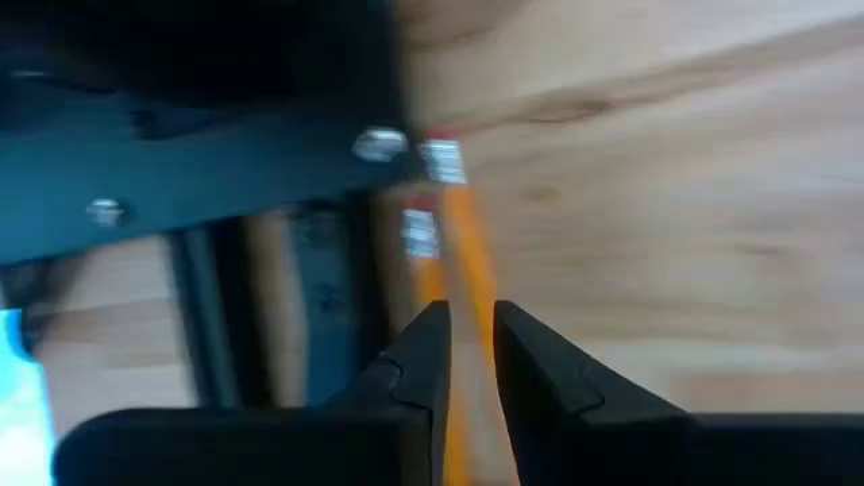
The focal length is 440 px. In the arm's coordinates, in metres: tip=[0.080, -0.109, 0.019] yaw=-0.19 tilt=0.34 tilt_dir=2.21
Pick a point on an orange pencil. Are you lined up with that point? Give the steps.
Orange pencil: at (462, 257)
Going straight down, the gripper lands at: (499, 283)
Error right in the picture ≈ -0.014 m
Error up in the picture ≈ 0.009 m
Picture right, in the arm's axes = (cos(yaw), sin(yaw)) = (cos(-0.19), sin(-0.19)) = (0.982, -0.189)
Picture up, in the arm's axes = (-sin(yaw), cos(yaw)) = (0.189, 0.982)
Move = error right × picture right + error up × picture up = -0.014 × (0.982, -0.189) + 0.009 × (0.189, 0.982) = (-0.012, 0.011) m
Target = tip + move = (0.080, -0.109) + (-0.012, 0.011) = (0.068, -0.098) m
Length of the move = √((-0.012)² + 0.011²) = 0.016 m
Lined up (within 0.02 m)? 0.016 < 0.02, so yes
